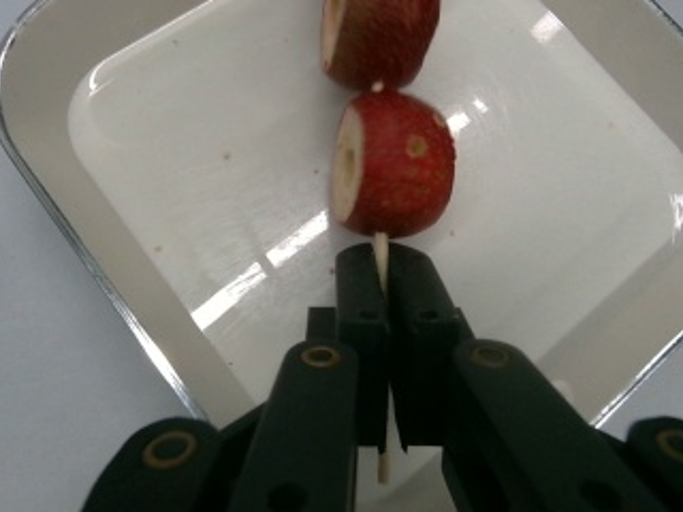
In this picture, how far from the camera is the white square dish at [146, 310], in centimetres?
Roughly 10.8 centimetres.

Depth of the surface at [528, 282] from the viewer, in centimetres?
Roughly 11.9 centimetres.

Find the distance between the white square dish at [146, 310] and the wooden skewer at [380, 257]. [centimetres]
Roughly 5.7 centimetres.

How far off is the wooden skewer at [380, 257] from whoever took this picture, in centimetres?
Roughly 9.2 centimetres.

Guess how far the surface at [39, 139] is from the lens. [centimetres]
Roughly 10.5 centimetres.

What's the camera-distance offset of the surface at [515, 41] beyond the surface at [438, 402], in centimetres?
Roughly 5.9 centimetres.

distance from camera to the surface at [152, 265], in centimetres?
Roughly 11.0 centimetres.

